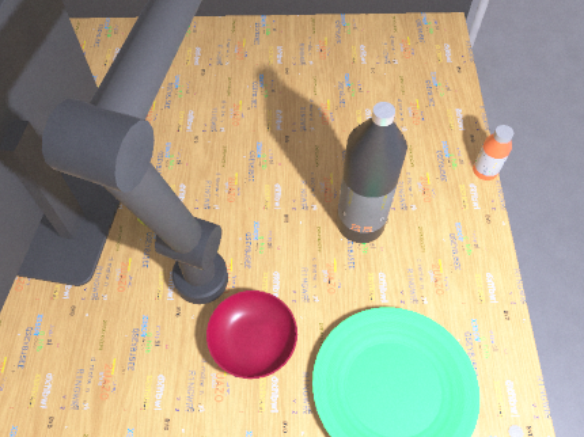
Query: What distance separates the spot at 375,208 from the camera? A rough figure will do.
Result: 949 millimetres
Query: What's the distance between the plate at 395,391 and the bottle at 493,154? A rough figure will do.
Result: 444 millimetres
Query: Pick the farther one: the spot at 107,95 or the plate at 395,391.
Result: the plate at 395,391
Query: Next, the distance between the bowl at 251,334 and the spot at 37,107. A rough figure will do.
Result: 497 millimetres
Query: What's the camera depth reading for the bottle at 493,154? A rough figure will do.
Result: 1052 millimetres
